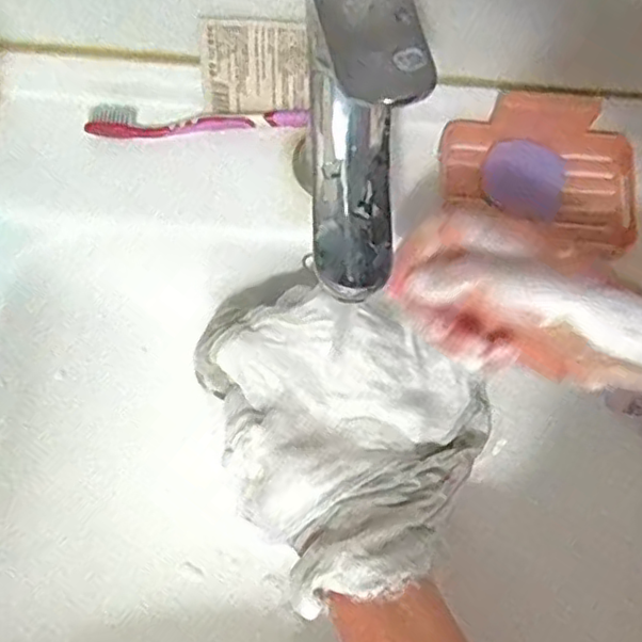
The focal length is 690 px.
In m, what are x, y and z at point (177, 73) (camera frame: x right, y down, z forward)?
(-0.093, -0.161, 0.447)

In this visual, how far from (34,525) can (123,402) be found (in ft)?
0.337

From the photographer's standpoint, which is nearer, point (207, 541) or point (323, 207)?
point (323, 207)

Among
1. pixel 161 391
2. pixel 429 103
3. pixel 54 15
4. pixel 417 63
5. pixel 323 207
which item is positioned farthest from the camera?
pixel 161 391

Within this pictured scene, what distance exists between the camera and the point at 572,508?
458 mm

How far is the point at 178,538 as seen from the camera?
491mm

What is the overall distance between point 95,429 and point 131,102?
22.7cm

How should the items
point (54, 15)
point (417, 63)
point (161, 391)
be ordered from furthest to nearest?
1. point (161, 391)
2. point (54, 15)
3. point (417, 63)

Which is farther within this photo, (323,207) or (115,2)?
(115,2)

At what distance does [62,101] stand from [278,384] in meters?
0.238

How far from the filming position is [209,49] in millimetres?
426

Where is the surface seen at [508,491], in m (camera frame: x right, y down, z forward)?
(0.130, 0.118, 0.478)

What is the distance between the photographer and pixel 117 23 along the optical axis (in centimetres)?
42.4

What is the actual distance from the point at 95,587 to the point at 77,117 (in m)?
0.307

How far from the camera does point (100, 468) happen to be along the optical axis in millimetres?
481

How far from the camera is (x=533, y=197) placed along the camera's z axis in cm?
46.1

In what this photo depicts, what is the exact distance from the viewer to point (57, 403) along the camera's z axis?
0.471 m

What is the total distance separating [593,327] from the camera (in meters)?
0.305

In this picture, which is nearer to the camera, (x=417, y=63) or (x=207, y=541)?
(x=417, y=63)

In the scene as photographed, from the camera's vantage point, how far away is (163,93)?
457 mm

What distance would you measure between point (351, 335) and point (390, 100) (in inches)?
7.38

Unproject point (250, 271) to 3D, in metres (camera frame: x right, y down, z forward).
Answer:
(-0.052, -0.036, 0.503)

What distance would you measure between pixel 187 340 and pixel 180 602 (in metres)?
0.186
